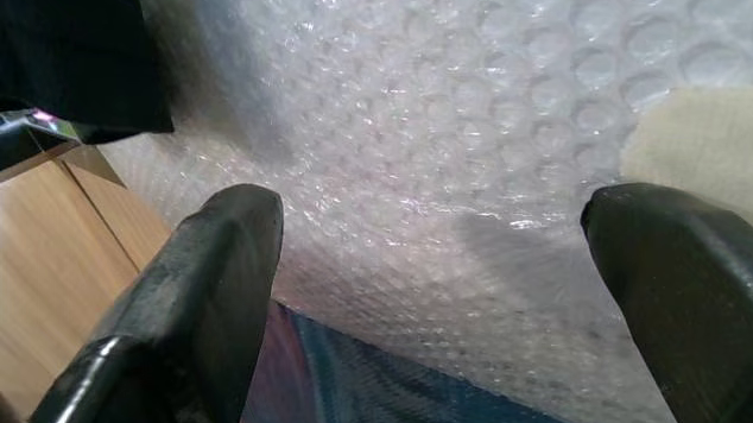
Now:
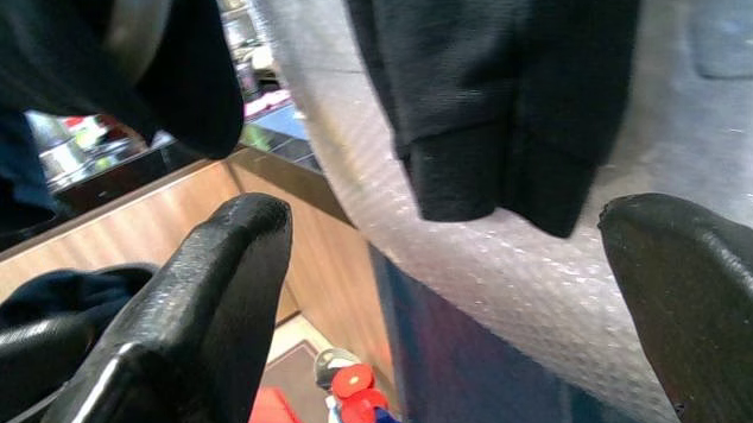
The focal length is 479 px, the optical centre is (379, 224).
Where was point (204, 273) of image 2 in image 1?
on the gripper
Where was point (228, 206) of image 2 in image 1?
on the gripper
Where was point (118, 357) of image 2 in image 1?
on the gripper
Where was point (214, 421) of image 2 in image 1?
on the gripper
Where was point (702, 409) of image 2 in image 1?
on the gripper
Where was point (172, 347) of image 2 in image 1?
on the gripper
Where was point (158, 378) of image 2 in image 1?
on the gripper
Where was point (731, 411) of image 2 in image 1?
on the gripper
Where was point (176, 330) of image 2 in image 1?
on the gripper
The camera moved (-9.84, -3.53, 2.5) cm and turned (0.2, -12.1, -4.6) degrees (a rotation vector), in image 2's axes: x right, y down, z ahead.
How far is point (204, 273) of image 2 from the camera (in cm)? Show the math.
Match in image 1: it moves with the camera, so can't triangulate
Depth by eye ≈ 6.5 cm
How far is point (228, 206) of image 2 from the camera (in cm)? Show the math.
Match in image 1: it moves with the camera, so can't triangulate
Depth by eye ≈ 8.7 cm
